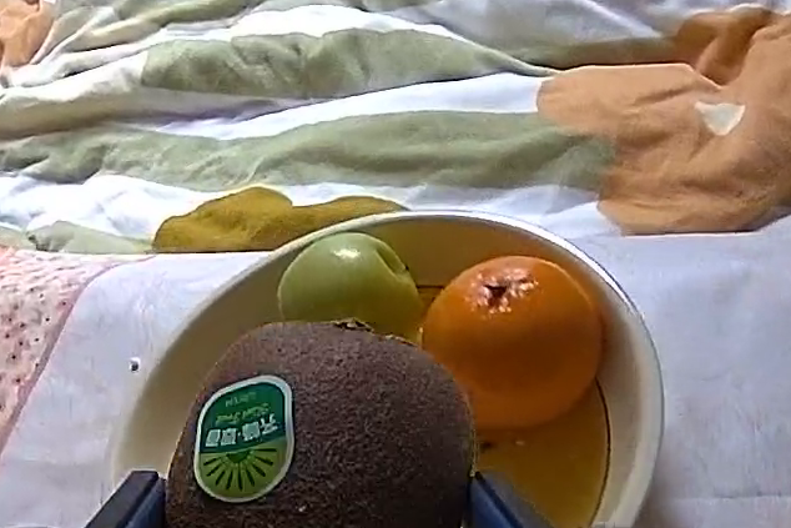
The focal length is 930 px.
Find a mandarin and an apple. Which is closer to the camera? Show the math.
Mandarin: at (514, 328), depth ≈ 30.0 cm
Apple: at (341, 277), depth ≈ 34.2 cm
Depths: 30.0 < 34.2
Closer to the camera: mandarin
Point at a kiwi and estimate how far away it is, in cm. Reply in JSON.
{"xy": [320, 469], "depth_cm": 12.5}
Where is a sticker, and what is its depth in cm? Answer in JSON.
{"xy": [243, 441], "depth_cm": 13.0}
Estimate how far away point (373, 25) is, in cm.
87.4
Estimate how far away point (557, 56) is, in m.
0.779
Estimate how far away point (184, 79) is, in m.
0.934
